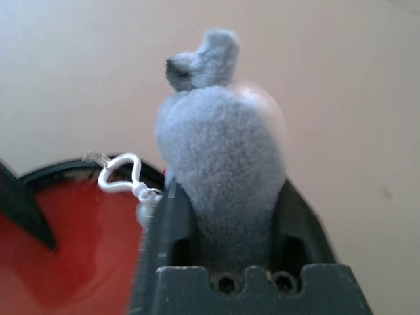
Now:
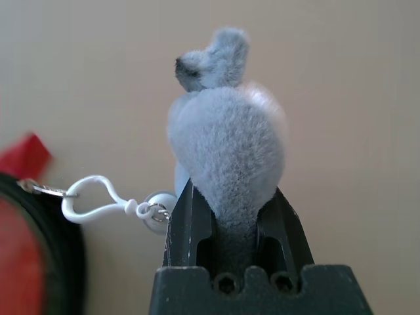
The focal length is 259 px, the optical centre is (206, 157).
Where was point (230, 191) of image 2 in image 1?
moved
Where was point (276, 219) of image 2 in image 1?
on the gripper
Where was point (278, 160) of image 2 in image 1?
moved
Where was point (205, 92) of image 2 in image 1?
moved
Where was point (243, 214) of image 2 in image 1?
moved
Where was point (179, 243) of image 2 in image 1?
on the gripper
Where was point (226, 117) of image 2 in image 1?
moved
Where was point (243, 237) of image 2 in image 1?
moved
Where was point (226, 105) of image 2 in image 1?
moved
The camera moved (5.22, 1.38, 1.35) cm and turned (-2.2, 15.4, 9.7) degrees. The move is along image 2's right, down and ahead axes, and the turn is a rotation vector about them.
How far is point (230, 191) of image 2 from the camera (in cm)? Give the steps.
Match in image 1: it moved, so can't triangulate
Depth: about 8.7 cm
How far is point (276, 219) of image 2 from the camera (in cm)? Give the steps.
Match in image 1: it moves with the camera, so can't triangulate
Depth: about 8.8 cm
